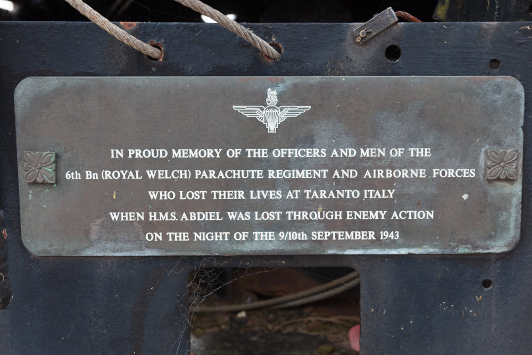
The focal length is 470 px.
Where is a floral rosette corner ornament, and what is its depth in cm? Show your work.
Location: (40, 167)
Endpoints: (27, 151), (52, 183)
Span in pixels = √((52 − 27)² + (183 − 151)²) = 41 px
Physical span ≈ 4.8 cm
Distance from the camera = focal length × physical span ÷ span in pixels = 470 × 4.8 ÷ 41 = 55.0 cm
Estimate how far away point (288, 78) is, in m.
0.562
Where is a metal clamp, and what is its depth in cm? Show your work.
Location: (375, 25)
Endpoints: (356, 38), (395, 13)
Span in pixels = √((395 − 356)² + (38 − 13)²) = 46 px
Physical span ≈ 5.5 cm
Distance from the camera = focal length × physical span ÷ span in pixels = 470 × 5.5 ÷ 46 = 56.2 cm
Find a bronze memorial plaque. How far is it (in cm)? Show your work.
Location: (271, 166)
Endpoints: (18, 166), (521, 162)
Span in pixels = √((521 − 18)² + (166 − 162)²) = 503 px
Physical span ≈ 59.8 cm
Distance from the camera = focal length × physical span ÷ span in pixels = 470 × 59.8 ÷ 503 = 55.9 cm
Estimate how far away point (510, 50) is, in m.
0.567
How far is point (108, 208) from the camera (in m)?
0.566
